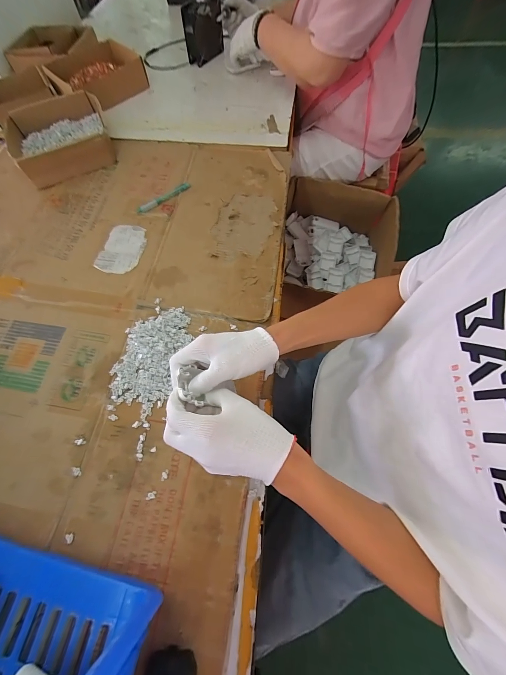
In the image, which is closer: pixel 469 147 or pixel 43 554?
pixel 43 554

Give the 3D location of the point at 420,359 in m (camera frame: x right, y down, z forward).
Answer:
(0.180, 0.022, 0.318)

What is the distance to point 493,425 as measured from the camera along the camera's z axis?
0.237 meters

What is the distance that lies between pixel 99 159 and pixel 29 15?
3.092 ft

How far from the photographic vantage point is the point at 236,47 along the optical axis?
2.091ft

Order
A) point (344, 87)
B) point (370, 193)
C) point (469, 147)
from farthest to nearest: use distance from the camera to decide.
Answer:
point (469, 147), point (370, 193), point (344, 87)

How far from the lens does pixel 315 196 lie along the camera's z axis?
805mm

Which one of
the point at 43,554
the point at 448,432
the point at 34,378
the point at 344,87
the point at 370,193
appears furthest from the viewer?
the point at 370,193

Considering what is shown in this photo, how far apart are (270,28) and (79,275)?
66.2 centimetres

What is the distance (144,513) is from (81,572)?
0.269 feet

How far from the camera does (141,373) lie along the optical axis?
0.427 meters

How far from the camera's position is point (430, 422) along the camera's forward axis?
300 millimetres

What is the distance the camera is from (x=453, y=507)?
0.911 ft

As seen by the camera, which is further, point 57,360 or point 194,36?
point 194,36

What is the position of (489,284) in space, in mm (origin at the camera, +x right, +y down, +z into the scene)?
(204, -47, 255)

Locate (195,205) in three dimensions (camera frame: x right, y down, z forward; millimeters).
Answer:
(-124, -278, 564)

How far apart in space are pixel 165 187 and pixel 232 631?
2.372ft

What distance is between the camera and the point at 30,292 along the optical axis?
0.482 meters

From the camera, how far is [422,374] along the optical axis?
12.29 inches

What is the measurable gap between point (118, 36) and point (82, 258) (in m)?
0.869

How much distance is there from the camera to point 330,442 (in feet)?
1.583

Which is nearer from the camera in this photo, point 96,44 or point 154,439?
point 154,439

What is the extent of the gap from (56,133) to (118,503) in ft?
2.623
